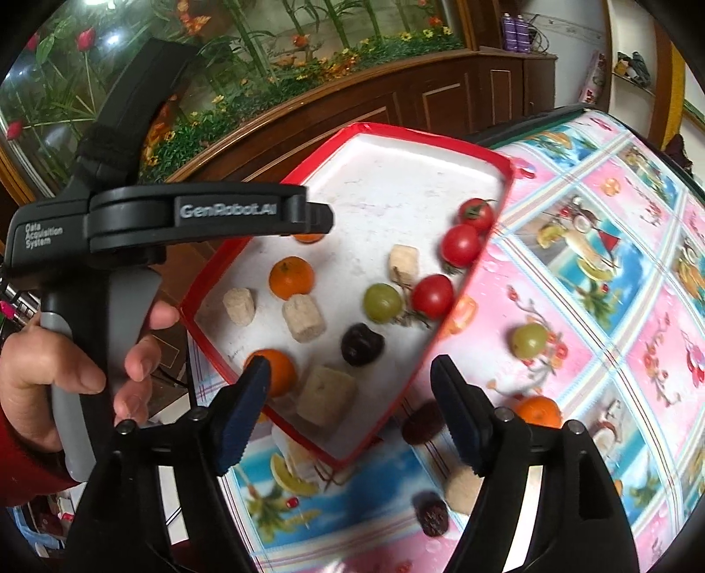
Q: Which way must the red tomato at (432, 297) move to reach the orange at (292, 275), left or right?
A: Left.
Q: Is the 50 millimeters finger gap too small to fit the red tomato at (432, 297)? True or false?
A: False.
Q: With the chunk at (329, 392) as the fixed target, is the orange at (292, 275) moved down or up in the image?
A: Down.
